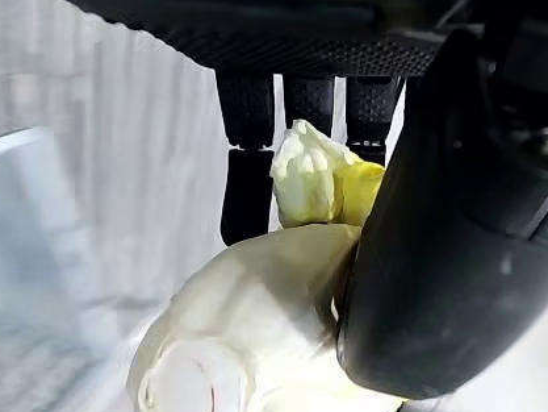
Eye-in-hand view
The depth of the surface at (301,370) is 91 millimetres.
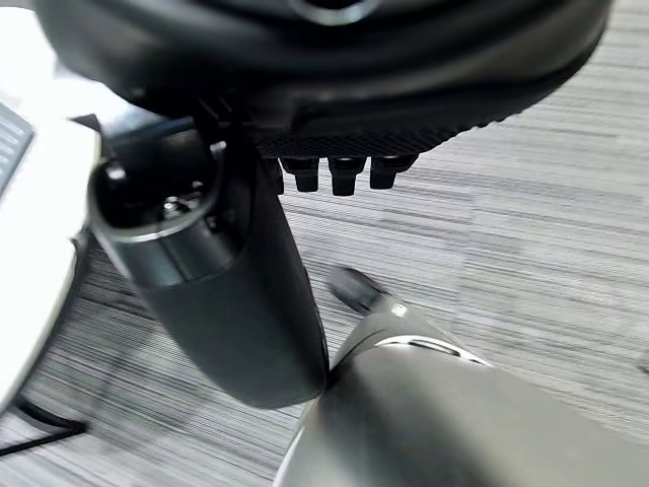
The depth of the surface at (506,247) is 624 millimetres.
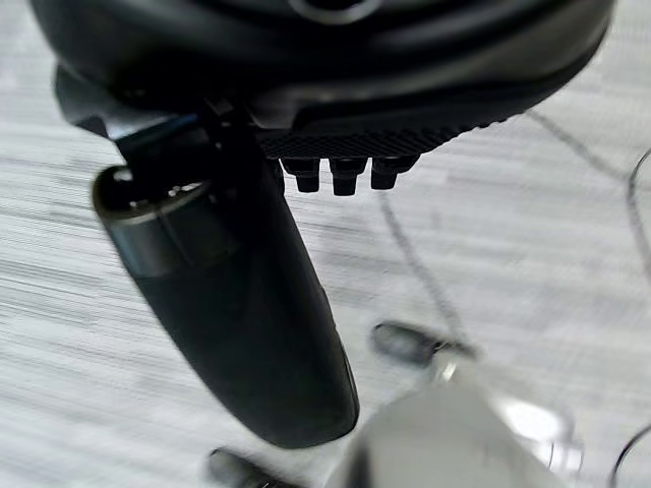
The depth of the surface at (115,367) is 648 millimetres.
